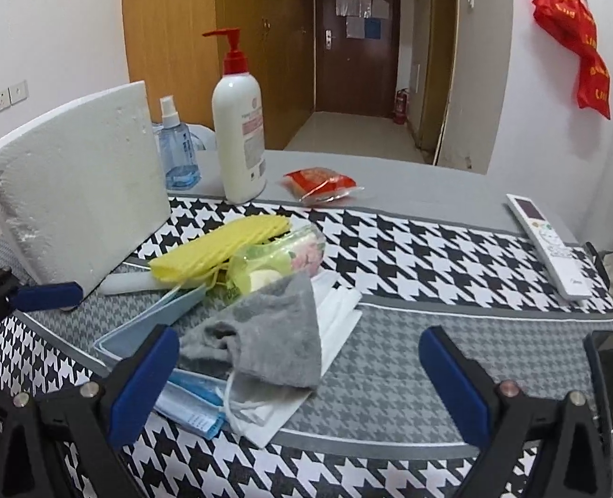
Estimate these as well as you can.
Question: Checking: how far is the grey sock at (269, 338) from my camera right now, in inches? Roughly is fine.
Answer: About 6 in

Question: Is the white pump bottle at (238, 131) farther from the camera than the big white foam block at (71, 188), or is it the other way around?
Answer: The white pump bottle

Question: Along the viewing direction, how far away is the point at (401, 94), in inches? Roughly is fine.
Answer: About 119 in

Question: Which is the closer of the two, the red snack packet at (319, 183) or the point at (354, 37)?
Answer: The red snack packet at (319, 183)

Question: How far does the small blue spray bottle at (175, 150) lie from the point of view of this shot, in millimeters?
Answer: About 331 mm

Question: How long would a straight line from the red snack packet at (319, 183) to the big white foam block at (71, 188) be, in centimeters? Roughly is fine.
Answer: About 25 cm

